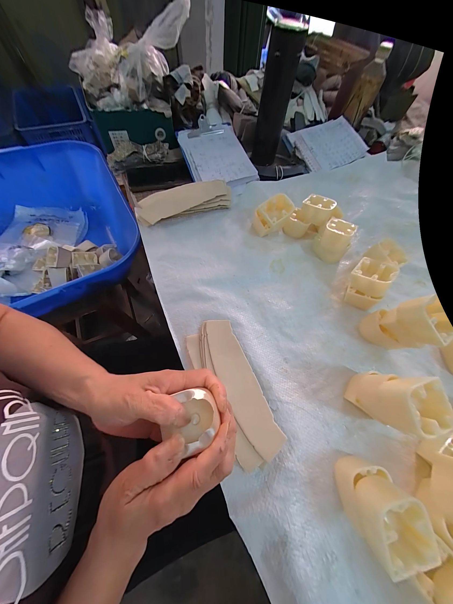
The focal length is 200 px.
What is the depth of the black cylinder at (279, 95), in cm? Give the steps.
Endpoints: (289, 28), (267, 166)
True span ≈ 32.1 cm
Span in pixels = sqrt((289 - 267)^2 + (166 - 28)^2) = 140 px
Depth = focal length * true span / span in pixels = 200 * 32.1 / 140 = 45.9 cm
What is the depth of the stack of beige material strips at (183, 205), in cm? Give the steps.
Endpoints: (135, 212), (230, 190)
True span ≈ 20.5 cm
Span in pixels = sqrt((230 - 135)^2 + (212 - 190)^2) = 98 px
Depth = focal length * true span / span in pixels = 200 * 20.5 / 98 = 41.8 cm
